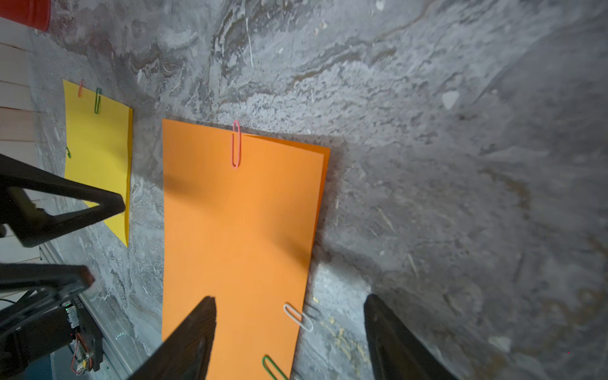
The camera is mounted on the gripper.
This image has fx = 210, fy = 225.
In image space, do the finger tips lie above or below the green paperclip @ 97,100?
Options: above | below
below
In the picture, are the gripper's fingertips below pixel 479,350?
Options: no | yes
no
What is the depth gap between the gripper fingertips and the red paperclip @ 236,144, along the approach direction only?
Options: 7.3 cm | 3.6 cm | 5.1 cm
7.3 cm
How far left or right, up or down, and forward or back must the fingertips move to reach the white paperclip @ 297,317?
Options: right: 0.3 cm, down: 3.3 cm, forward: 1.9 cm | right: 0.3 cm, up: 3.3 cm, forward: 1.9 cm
right: 0.3 cm, down: 3.3 cm, forward: 1.9 cm
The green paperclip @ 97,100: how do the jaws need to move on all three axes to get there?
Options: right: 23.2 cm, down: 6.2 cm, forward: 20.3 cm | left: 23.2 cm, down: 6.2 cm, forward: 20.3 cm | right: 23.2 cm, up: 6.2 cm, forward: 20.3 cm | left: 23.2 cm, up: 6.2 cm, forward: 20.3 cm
left: 23.2 cm, up: 6.2 cm, forward: 20.3 cm
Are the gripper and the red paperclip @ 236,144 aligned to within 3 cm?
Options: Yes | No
No
